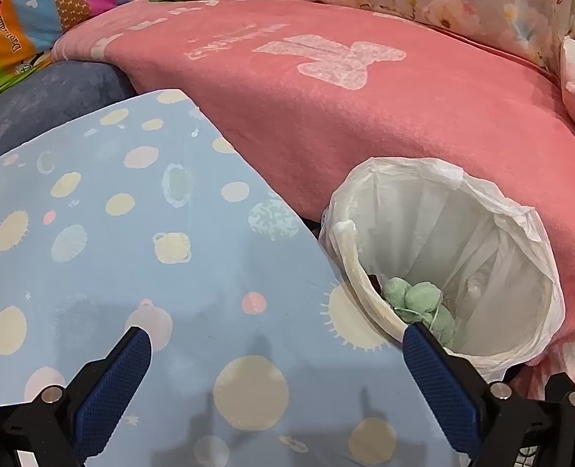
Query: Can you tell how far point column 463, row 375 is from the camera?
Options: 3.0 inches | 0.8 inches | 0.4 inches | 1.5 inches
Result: 3.0 inches
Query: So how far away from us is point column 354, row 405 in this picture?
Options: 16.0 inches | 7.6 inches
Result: 7.6 inches
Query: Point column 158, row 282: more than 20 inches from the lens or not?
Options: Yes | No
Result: No
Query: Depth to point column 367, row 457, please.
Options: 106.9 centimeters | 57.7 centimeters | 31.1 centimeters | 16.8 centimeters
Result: 16.8 centimeters
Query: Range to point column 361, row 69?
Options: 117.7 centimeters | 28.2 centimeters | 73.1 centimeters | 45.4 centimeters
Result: 45.4 centimeters
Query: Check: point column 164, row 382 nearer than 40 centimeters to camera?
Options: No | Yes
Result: Yes
